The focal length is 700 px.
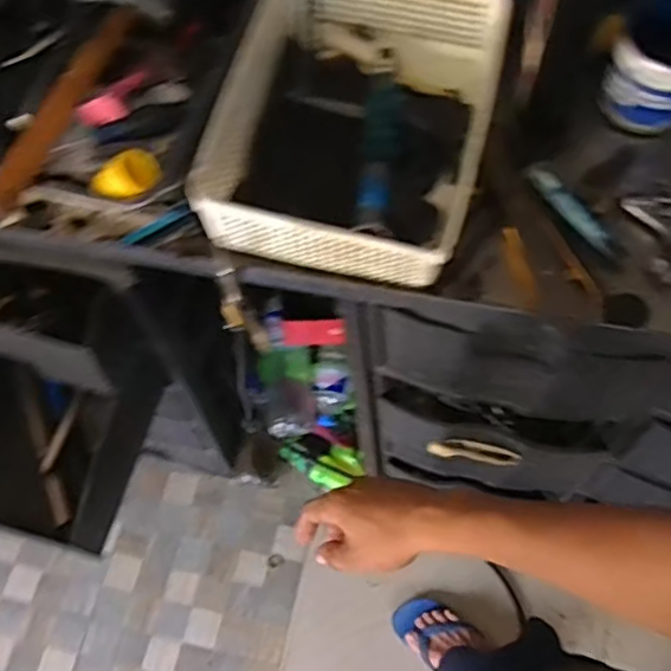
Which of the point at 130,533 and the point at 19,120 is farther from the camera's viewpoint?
the point at 130,533

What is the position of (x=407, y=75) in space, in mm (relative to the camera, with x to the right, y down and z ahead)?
(81, -290, 810)

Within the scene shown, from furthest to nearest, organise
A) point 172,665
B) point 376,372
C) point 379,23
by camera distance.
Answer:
point 172,665
point 376,372
point 379,23

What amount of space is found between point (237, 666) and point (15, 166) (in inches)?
40.85

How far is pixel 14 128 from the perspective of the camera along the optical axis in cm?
66.5

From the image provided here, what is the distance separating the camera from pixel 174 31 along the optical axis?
739mm

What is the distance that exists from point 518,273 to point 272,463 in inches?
34.90

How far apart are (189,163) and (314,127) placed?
146 mm

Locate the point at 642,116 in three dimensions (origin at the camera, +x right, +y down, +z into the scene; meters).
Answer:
(0.318, -0.226, 0.742)

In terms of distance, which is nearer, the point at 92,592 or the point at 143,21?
the point at 143,21

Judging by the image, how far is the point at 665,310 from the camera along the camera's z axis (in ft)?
2.203

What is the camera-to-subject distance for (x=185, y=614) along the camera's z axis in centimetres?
136.1

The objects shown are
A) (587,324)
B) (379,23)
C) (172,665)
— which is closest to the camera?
(587,324)

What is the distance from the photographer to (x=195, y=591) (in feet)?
4.530

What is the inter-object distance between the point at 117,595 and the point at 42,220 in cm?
89.8

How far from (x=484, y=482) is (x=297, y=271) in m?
0.723

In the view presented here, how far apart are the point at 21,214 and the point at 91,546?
0.455 metres

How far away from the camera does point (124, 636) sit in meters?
1.347

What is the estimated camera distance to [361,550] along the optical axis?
0.543 meters

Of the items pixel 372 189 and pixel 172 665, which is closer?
pixel 372 189

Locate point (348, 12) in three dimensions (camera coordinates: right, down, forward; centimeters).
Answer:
(1.5, -35.4, 80.0)

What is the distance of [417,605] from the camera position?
1.311 m

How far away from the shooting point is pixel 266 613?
4.425 feet
